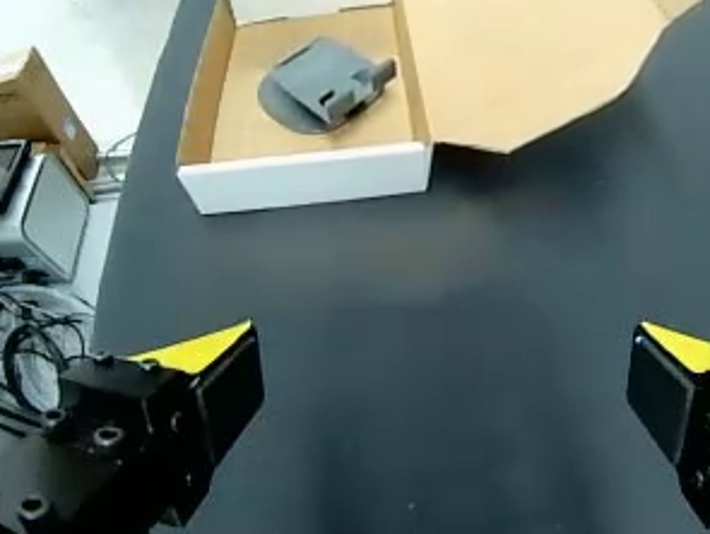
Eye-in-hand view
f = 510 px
### What's the camera depth reading for the point at (586,467)?
The camera is 209 millimetres from the point at (586,467).

### In terms of distance to the camera, which is greater: the point at (138,107) or the point at (631,99)?
It would be the point at (138,107).

### distance from the point at (54,306) to the point at (586,467)?
Roughly 1160 millimetres.

### which one is more distant the point at (629,487) or the point at (116,27)
My answer is the point at (116,27).

### Any idea how far the point at (138,107) is from the point at (629,487)?
Around 1627 millimetres, point to point.

### Less than 300 millimetres between the lens and the point at (561,511)? Return a boolean.
True

